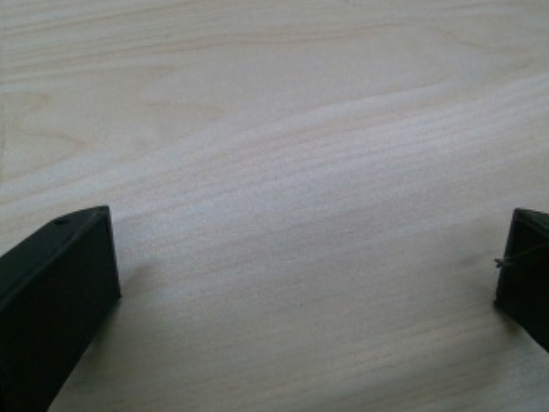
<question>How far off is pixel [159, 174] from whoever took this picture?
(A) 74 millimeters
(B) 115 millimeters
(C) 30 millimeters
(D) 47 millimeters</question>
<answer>(B)</answer>
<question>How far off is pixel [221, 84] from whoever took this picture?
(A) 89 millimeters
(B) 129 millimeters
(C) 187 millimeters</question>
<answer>(B)</answer>
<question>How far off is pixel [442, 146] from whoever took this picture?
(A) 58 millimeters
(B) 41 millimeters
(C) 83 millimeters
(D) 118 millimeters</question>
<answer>(D)</answer>
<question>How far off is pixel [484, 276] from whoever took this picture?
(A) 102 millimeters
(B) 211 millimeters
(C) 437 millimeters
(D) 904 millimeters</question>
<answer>(A)</answer>
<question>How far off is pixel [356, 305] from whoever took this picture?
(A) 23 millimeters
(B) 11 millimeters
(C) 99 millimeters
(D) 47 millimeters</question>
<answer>(C)</answer>
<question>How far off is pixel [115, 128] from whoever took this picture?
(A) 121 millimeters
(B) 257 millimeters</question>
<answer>(A)</answer>
